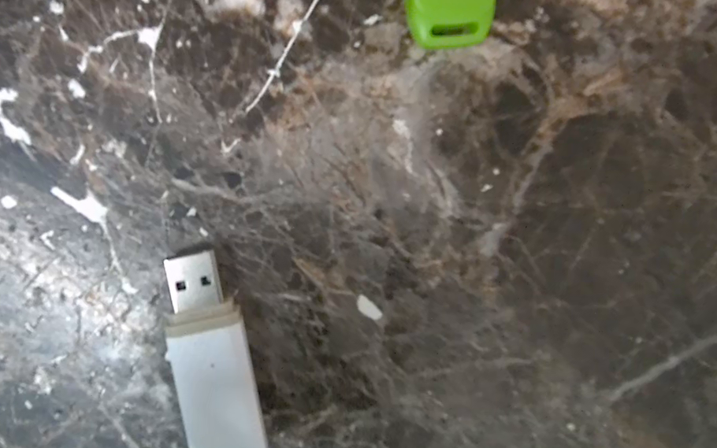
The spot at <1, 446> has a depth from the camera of twelve centimetres.
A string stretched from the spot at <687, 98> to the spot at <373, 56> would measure seven centimetres.
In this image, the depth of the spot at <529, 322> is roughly fourteen centimetres.
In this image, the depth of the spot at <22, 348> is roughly twelve centimetres.
